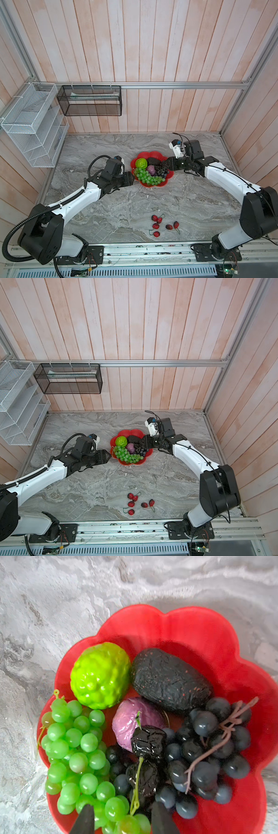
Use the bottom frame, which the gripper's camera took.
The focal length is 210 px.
I'm wondering whether the bumpy lime-green ball near (100, 676) is less wide than 10 cm.
Answer:
Yes
Say the depth of the red fruit bowl near (207, 621). I need it in centimetres. Leave out the unit.
Answer:
20.0
